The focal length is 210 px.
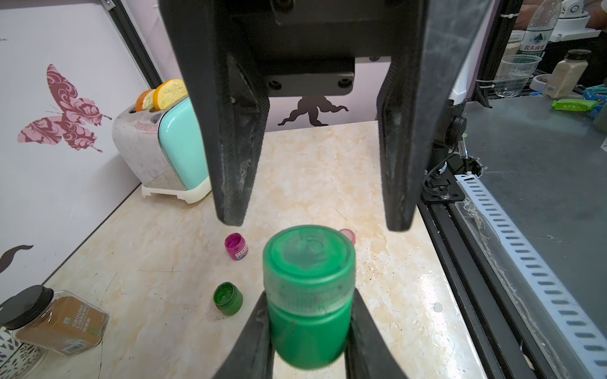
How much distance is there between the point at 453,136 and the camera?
35.0cm

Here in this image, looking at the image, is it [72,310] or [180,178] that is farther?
[180,178]

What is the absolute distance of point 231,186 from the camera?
0.085 meters

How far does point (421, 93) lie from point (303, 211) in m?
0.380

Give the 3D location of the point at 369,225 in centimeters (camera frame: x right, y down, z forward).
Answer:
(11.6, 7.4, 38.6)

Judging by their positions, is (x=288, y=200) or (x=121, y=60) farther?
(x=121, y=60)

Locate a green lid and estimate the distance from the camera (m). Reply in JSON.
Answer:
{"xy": [309, 259], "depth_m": 0.070}

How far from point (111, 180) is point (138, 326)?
43.2 cm

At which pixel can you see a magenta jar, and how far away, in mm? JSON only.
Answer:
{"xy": [236, 245], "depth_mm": 372}

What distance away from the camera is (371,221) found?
0.392m

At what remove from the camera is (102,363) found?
0.939ft

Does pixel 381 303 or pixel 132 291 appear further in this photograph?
pixel 132 291

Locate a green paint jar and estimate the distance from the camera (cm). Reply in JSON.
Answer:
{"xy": [309, 327], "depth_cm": 6.6}

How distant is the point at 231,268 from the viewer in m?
0.362

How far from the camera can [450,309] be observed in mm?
272

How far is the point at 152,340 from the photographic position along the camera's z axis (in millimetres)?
297

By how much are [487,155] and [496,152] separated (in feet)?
0.076

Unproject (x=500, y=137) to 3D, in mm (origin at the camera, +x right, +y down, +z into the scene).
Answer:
(478, -100, 520)

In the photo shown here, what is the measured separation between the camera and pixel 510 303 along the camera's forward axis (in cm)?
26.7

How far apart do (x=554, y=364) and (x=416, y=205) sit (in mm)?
314
